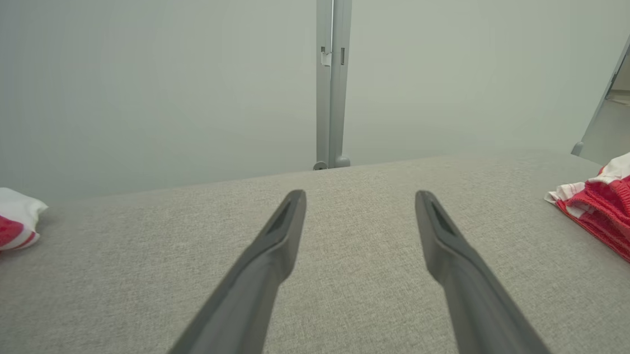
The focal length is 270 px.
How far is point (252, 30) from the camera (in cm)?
47.0
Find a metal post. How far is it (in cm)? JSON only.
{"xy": [324, 75], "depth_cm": 55.7}
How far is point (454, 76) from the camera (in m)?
0.680
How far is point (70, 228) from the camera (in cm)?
22.2
